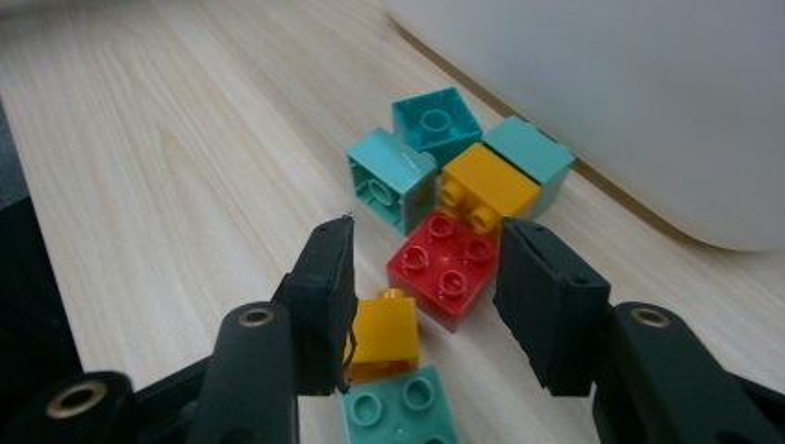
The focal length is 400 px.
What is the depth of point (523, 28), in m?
0.160
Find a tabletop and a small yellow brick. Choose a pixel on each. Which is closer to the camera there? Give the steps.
Tabletop: at (169, 150), depth: about 20.8 cm
Small yellow brick: at (384, 333), depth: about 12.2 cm
Comparison: 12.2 < 20.8
Closer to the camera: small yellow brick
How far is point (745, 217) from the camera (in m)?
0.131
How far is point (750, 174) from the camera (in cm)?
12.1
